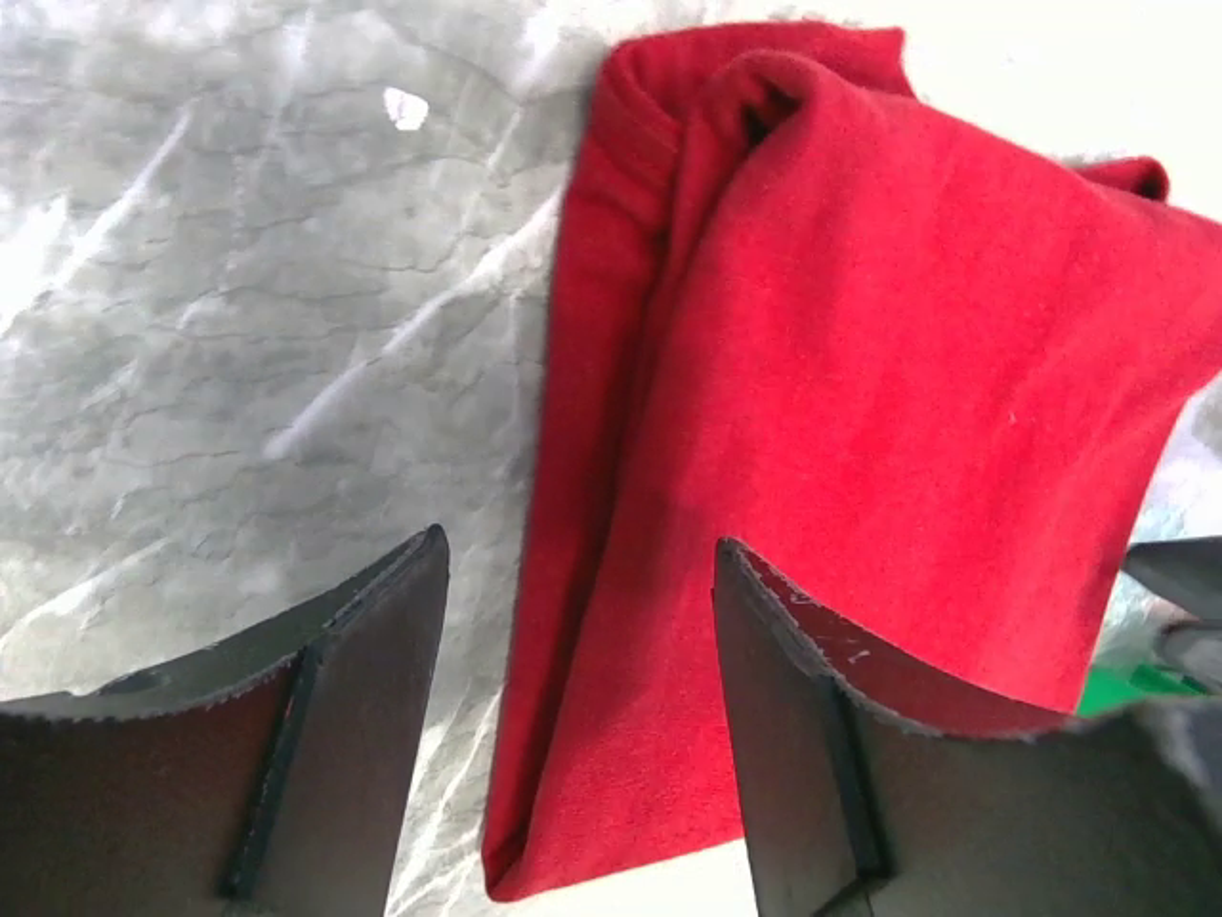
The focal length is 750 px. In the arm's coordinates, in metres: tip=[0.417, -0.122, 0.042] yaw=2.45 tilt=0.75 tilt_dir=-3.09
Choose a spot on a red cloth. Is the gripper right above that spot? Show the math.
Red cloth: at (892, 352)
Going straight down, the gripper lands at: (513, 499)
Gap right in the image ≈ 0.091 m
Gap up in the image ≈ 0.028 m
Image right, in the arm's axes = (cos(yaw), sin(yaw)) = (cos(2.45), sin(2.45)) = (-0.770, 0.638)
Image up, in the arm's axes = (-sin(yaw), cos(yaw)) = (-0.638, -0.770)
Move = gap right × image right + gap up × image up = 0.091 × (-0.770, 0.638) + 0.028 × (-0.638, -0.770) = (-0.088, 0.036) m
New position = tip + move = (0.417, -0.122) + (-0.088, 0.036) = (0.329, -0.086) m
Length of the move = √((-0.088)² + 0.036²) = 0.095 m
Lined up (within 0.02 m)? 0.095 ≥ 0.02, so no
